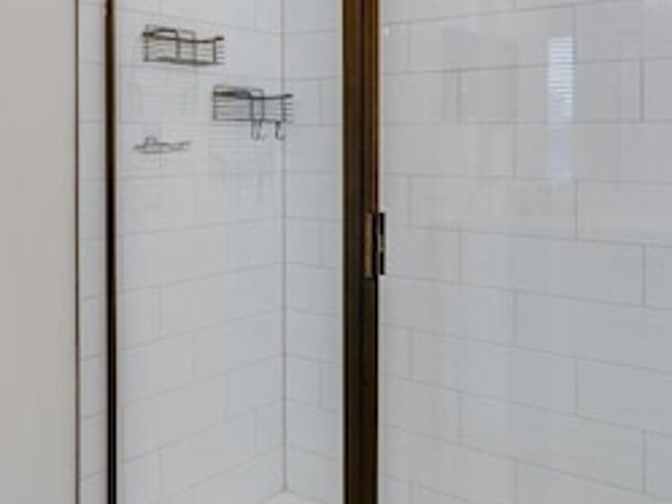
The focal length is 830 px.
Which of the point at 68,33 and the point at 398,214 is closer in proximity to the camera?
the point at 68,33

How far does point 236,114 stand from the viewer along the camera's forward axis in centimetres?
262

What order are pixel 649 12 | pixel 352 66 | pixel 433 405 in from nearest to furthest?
pixel 352 66
pixel 649 12
pixel 433 405

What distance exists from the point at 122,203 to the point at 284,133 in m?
0.77

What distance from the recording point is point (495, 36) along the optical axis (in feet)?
7.92

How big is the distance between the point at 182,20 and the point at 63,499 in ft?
4.43

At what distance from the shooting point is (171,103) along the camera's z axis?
7.66 ft

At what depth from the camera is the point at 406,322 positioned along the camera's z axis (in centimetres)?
266

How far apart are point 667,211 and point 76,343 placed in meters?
1.51

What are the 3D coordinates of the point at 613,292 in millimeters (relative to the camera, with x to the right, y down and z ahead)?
(683, 87, 2399)

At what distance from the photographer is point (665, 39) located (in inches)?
87.2

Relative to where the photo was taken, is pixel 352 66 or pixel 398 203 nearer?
pixel 352 66

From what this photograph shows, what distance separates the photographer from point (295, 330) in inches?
115

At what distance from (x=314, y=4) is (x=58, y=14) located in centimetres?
98

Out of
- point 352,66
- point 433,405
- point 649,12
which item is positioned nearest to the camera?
point 352,66

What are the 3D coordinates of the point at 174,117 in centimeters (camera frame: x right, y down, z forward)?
(-47, -39, 235)

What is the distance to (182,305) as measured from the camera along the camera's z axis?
8.05ft

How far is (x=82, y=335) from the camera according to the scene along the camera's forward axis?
2.13 meters

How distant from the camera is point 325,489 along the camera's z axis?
9.54 ft

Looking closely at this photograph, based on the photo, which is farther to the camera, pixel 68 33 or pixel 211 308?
pixel 211 308

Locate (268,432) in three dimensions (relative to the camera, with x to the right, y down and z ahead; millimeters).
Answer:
(-243, 593, 2900)

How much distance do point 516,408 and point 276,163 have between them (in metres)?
1.01

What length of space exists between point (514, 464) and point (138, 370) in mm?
1081
